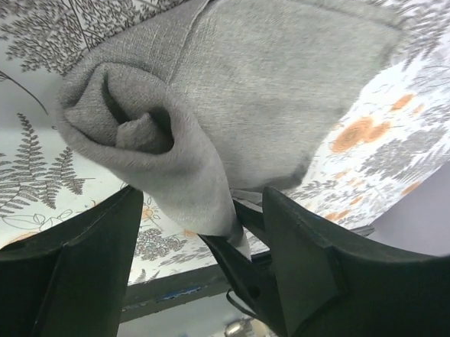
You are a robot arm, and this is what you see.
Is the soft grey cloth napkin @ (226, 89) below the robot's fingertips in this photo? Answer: No
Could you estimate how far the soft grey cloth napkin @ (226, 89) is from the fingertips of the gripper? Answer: Approx. 2.6 inches
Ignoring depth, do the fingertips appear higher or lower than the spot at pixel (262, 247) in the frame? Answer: Higher
